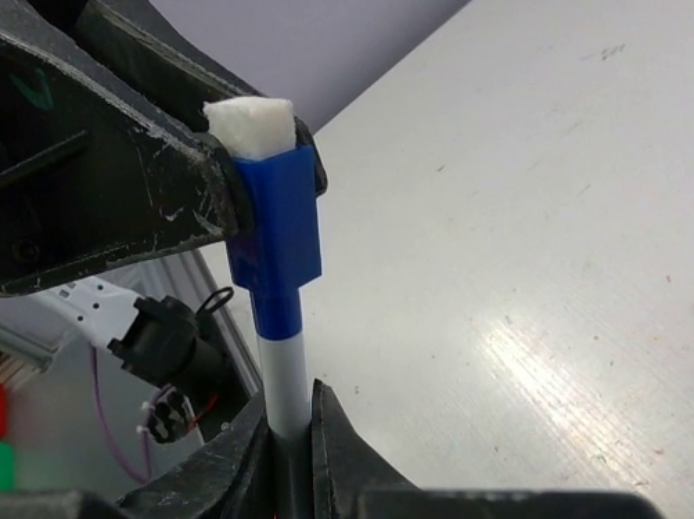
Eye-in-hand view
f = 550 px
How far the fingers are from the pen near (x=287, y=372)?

roughly 0.046 m

